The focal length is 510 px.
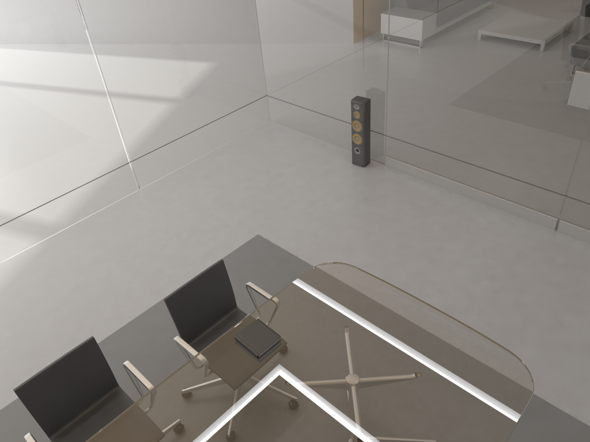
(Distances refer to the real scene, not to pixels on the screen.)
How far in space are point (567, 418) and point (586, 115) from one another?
6.70ft

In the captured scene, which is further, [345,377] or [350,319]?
[350,319]

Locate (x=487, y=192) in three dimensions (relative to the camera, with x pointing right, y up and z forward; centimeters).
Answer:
(169, 25, 448)

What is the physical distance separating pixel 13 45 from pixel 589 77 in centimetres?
417

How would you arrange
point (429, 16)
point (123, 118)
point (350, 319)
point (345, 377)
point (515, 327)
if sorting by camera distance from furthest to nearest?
point (123, 118) > point (429, 16) > point (515, 327) > point (350, 319) > point (345, 377)

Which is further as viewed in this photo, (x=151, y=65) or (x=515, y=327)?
(x=151, y=65)

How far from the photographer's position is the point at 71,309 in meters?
3.95

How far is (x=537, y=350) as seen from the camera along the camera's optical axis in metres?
3.29

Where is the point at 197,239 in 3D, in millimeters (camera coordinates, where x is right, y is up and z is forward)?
(-860, -165, 4498)

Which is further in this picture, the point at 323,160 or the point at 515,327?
the point at 323,160

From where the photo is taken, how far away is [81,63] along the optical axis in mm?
4318

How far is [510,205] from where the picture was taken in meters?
4.37

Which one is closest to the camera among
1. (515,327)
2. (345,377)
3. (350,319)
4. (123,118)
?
(345,377)

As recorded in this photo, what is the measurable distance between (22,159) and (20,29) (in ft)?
3.41

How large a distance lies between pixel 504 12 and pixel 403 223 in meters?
1.79

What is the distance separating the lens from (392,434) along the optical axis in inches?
85.2

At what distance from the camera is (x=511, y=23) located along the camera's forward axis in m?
3.63

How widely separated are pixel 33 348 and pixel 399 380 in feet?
8.84

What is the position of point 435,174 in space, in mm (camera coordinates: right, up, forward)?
(1316, 440, 4791)

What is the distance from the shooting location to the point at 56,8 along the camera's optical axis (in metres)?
4.02

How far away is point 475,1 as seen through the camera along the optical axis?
147 inches

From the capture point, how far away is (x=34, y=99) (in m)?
4.16

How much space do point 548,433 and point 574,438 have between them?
0.42 feet
